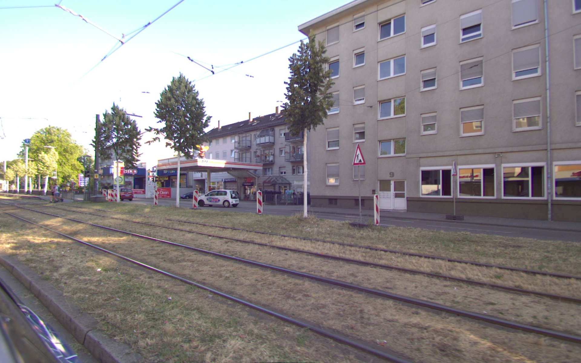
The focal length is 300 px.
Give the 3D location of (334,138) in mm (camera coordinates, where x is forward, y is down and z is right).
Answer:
(23346, -3169, 3778)

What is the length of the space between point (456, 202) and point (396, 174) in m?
3.92

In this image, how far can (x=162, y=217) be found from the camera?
52.8 feet

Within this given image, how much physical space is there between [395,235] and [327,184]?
46.7ft

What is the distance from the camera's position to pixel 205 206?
25.5 metres

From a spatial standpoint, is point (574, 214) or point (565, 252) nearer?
point (565, 252)

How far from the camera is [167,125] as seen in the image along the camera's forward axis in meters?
17.1

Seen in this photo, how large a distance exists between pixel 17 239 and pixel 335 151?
18.8 metres

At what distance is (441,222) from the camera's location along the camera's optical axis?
50.5 ft

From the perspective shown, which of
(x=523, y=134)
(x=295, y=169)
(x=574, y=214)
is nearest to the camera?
(x=574, y=214)

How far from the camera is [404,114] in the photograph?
19.8 metres

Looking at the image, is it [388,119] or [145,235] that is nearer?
[145,235]

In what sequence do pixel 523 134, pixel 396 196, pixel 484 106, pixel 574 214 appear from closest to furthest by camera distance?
1. pixel 574 214
2. pixel 523 134
3. pixel 484 106
4. pixel 396 196

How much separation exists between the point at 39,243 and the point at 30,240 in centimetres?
88

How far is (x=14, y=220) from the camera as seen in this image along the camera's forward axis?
14.1 meters

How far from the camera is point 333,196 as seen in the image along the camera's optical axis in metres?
23.1

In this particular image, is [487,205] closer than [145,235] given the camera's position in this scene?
No

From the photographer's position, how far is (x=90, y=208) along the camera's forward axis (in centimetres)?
2393

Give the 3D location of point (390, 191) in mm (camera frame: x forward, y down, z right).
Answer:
(20434, 760, 7085)

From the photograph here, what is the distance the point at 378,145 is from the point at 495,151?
6.79 m

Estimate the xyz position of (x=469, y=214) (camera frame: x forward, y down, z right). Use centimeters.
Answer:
(1730, 186, 1049)

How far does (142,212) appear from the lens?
19170 mm

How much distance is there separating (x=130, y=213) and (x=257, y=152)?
33402mm
